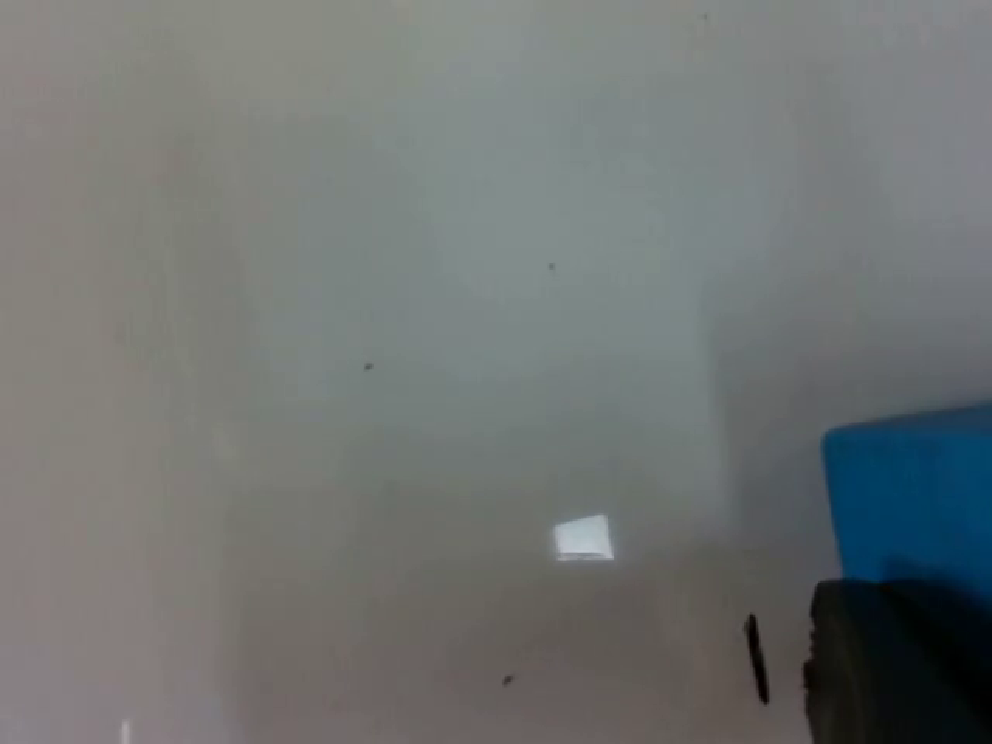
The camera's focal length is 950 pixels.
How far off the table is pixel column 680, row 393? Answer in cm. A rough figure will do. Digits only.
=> 0
